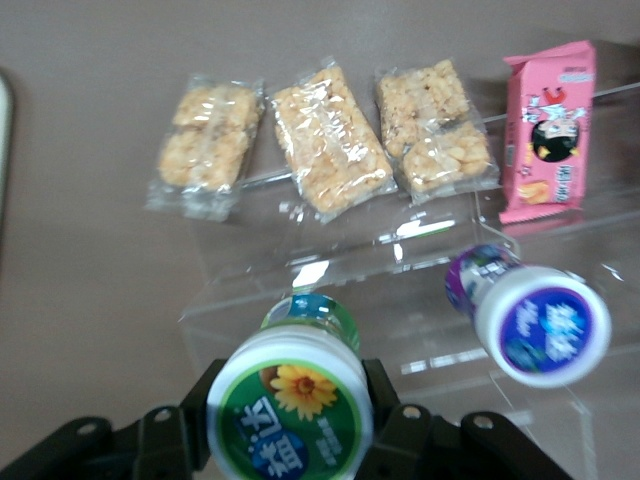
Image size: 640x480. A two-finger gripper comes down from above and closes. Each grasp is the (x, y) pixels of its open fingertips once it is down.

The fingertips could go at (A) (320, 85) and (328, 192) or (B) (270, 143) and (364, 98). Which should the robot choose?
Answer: B

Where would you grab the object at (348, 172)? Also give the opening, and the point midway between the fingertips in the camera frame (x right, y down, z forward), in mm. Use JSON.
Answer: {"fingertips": [[287, 186], [373, 114]], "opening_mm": 90, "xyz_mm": [4, -73, 313]}

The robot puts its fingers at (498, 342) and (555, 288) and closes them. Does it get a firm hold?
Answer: No

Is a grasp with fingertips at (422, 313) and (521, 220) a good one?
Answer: No

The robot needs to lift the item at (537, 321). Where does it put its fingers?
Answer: [[471, 363], [568, 250]]

